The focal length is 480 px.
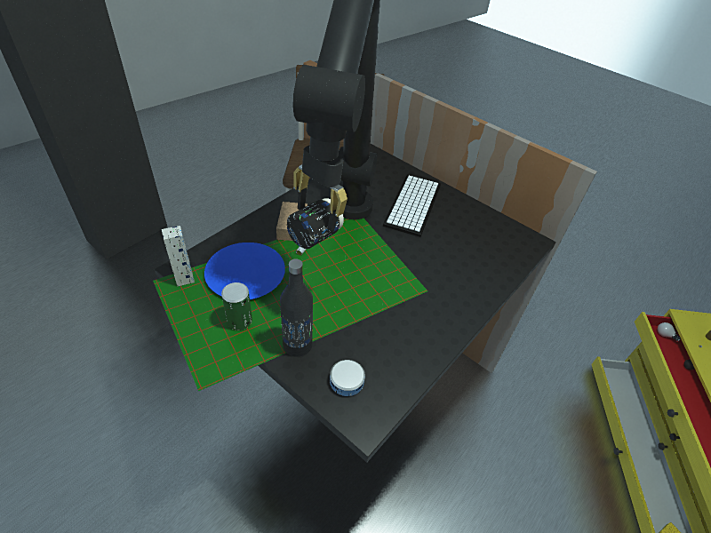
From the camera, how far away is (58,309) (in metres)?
2.26

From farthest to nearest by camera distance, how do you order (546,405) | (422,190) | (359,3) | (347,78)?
(546,405) > (422,190) > (359,3) > (347,78)

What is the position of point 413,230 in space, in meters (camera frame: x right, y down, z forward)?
(0.189, -0.117, 1.576)

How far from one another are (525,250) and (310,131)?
0.92m

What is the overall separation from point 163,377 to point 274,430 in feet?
1.78

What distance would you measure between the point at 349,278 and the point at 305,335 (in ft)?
1.00

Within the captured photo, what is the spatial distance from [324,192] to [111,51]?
1.11 meters

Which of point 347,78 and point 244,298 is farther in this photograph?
point 244,298

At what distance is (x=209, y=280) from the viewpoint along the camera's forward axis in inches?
53.82

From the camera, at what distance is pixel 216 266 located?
1.41 meters

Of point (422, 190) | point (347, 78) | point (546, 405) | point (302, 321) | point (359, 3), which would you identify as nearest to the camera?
point (347, 78)

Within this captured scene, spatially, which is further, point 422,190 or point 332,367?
point 422,190

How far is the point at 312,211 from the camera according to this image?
1.08 m

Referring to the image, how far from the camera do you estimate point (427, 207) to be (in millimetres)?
1658

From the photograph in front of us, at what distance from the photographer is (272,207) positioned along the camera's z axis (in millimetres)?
1626

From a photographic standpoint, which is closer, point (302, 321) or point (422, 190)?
point (302, 321)

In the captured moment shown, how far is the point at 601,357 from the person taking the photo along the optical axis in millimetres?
2295

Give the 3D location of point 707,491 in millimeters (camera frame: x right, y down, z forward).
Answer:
(1098, 702, 1510)

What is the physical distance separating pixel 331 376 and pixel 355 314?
228mm

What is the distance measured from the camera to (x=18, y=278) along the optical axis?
2.37m

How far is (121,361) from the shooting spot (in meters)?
2.10

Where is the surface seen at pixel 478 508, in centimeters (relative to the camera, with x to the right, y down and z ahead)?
(45.3, 89.2, 178.5)

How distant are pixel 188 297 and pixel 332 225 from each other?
1.690ft
